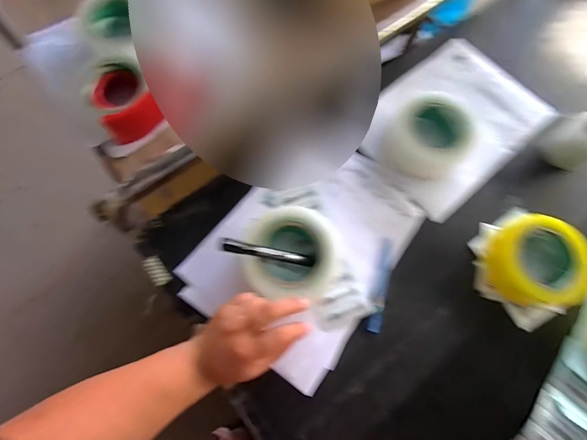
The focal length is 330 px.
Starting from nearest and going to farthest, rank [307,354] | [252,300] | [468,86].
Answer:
1. [252,300]
2. [307,354]
3. [468,86]

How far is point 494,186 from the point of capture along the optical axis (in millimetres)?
503

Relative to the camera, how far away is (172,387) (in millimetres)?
371

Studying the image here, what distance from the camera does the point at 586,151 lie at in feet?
1.595

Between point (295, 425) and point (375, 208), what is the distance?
308mm

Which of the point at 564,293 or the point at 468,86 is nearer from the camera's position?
the point at 564,293

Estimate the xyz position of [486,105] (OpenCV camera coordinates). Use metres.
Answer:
(0.318, -0.188, 0.544)

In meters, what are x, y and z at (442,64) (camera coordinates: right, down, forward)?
(0.254, -0.265, 0.566)

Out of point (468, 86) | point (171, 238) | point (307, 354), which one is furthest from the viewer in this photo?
point (468, 86)

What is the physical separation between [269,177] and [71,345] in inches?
65.01

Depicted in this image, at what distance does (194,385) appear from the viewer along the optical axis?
37.8cm

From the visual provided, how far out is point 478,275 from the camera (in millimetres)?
460

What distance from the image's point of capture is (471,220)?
1.602 ft

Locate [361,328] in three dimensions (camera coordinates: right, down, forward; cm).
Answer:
(8.8, 14.1, 43.1)

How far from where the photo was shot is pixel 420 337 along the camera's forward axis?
0.438 metres

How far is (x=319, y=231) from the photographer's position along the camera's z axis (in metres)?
0.435

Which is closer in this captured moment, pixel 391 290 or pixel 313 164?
pixel 391 290

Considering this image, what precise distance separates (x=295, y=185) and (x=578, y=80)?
24.76 inches

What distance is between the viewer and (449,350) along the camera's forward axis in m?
0.441

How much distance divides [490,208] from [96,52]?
0.630 metres

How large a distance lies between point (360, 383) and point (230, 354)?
176mm

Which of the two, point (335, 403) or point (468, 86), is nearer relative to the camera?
point (335, 403)
